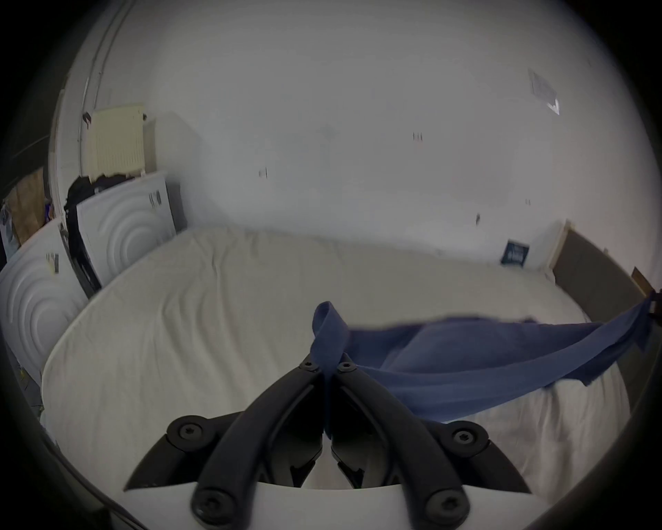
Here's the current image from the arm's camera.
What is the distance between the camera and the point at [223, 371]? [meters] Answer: approximately 0.276 m
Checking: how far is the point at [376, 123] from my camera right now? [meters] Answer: approximately 0.602 m
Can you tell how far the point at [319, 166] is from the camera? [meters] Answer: approximately 0.732 m
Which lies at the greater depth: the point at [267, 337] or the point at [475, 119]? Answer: the point at [475, 119]
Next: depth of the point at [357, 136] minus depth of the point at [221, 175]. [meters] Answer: approximately -0.176 m
